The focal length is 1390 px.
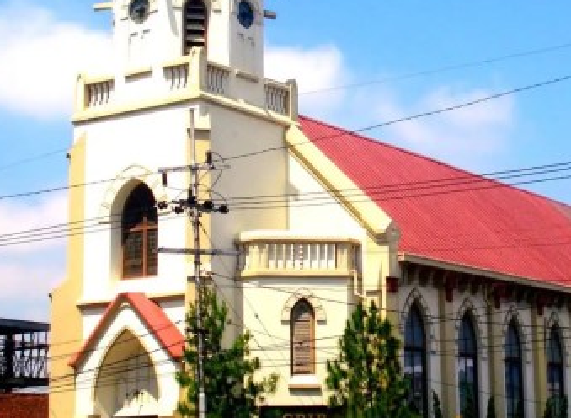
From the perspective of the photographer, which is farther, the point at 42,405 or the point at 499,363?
the point at 42,405

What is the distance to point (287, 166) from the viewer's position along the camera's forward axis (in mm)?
39420

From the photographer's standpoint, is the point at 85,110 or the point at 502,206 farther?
the point at 502,206

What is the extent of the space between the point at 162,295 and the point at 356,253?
16.9 ft

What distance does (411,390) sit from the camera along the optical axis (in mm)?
37981

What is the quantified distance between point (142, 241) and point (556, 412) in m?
15.9

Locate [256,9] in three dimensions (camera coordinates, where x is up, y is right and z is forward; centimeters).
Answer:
(562, -81, 3901)

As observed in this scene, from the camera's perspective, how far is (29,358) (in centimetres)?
6188

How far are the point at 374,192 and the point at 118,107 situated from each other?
817 centimetres

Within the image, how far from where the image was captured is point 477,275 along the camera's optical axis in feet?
133

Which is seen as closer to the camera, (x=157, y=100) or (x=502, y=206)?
(x=157, y=100)

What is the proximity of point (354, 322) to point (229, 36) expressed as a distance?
8750 millimetres

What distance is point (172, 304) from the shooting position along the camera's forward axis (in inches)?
1400

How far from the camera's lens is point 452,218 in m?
44.2

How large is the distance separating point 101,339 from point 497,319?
13120 mm

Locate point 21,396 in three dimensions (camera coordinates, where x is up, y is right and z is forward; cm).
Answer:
(-678, -956, 5062)

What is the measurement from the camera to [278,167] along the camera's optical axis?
129 ft

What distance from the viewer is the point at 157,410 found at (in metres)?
35.3

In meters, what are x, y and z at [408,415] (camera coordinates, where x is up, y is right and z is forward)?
(-5.14, 3.06, 34.80)

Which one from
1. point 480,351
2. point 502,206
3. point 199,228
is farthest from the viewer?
point 502,206

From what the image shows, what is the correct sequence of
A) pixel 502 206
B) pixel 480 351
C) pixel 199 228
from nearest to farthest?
pixel 199 228
pixel 480 351
pixel 502 206

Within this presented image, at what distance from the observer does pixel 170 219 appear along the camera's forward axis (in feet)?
118

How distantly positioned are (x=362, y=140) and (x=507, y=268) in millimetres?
6095
